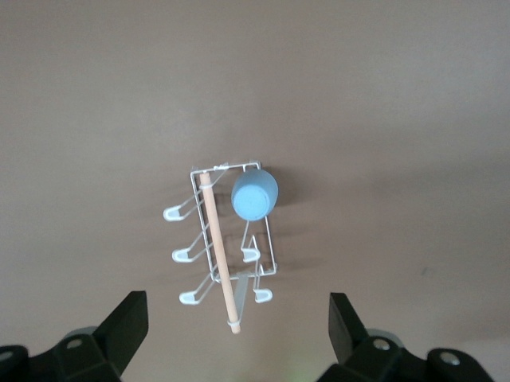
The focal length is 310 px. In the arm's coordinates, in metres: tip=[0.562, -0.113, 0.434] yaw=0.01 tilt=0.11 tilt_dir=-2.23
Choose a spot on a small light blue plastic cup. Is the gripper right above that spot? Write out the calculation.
Small light blue plastic cup: at (256, 187)
Where the gripper would land: (264, 203)
Offset right in the picture ~ -0.011 m
Offset up in the picture ~ 0.022 m
Picture right, in the arm's axes = (cos(yaw), sin(yaw)) = (cos(0.01), sin(0.01)) = (1.000, 0.010)
Picture up, in the arm's axes = (-sin(yaw), cos(yaw)) = (-0.010, 1.000)
Move = offset right * picture right + offset up * picture up = -0.011 * (1.000, 0.010) + 0.022 * (-0.010, 1.000) = (-0.011, 0.022) m
Target = tip + move = (0.562, -0.113) + (-0.011, 0.022) = (0.551, -0.091) m
Distance to move = sqrt((-0.011)**2 + 0.022**2) = 0.025 m
Lined up (within 0.02 m)? 0.025 >= 0.02, so no
